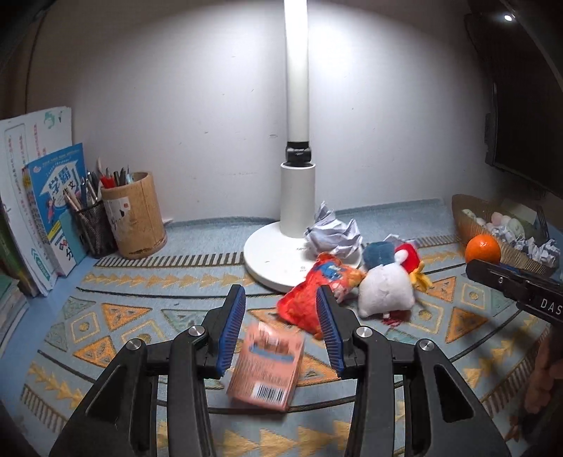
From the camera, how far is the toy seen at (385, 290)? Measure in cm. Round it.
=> 18 cm
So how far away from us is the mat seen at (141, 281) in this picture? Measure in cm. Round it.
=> 25 cm
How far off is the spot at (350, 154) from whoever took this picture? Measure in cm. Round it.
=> 33 cm
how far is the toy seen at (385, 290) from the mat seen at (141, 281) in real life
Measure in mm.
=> 295 mm
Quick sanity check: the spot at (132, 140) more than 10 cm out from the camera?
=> Yes
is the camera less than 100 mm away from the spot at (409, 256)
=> No
